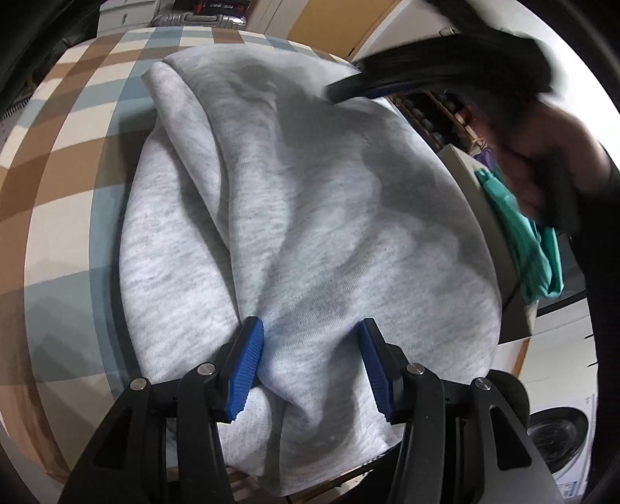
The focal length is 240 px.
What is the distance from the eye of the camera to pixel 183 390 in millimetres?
64

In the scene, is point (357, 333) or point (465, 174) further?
point (465, 174)

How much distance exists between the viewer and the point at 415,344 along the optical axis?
12.7 cm

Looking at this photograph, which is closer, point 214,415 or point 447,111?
point 214,415

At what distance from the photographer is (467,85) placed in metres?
0.100

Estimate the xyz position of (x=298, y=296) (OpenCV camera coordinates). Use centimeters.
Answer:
(-0.7, 1.8, 12.4)

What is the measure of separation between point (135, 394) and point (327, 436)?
0.091 m

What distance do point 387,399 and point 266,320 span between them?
7.4 cm

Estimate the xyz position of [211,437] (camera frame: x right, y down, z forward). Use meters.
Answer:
(-0.027, 0.048, 0.048)

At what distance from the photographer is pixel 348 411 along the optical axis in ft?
0.335

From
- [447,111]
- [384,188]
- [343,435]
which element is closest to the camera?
[343,435]

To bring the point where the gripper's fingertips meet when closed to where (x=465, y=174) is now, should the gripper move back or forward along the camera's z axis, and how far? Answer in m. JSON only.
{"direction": "forward", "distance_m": 0.202}

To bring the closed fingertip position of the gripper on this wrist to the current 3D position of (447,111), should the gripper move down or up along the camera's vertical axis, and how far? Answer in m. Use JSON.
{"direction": "up", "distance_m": 0.886}

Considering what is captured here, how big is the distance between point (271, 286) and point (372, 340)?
0.059 meters

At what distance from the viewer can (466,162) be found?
0.343 meters

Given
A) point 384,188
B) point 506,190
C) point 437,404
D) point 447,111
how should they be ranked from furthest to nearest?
point 447,111 → point 506,190 → point 384,188 → point 437,404

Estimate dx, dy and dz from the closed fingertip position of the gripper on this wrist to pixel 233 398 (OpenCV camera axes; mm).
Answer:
(-27, 12, -61)

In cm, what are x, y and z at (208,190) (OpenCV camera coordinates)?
(-6.3, -4.3, 13.0)

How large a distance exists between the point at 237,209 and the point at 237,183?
0.017m

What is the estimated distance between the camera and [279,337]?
0.382 feet

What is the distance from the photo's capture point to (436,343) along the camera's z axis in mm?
127

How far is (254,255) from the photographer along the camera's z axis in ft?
0.413

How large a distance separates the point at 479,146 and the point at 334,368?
1.438 meters

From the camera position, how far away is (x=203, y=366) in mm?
77

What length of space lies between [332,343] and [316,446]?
0.058 m

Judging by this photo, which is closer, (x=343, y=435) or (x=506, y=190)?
(x=343, y=435)

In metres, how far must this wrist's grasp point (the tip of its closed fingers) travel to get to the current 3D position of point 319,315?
0.015
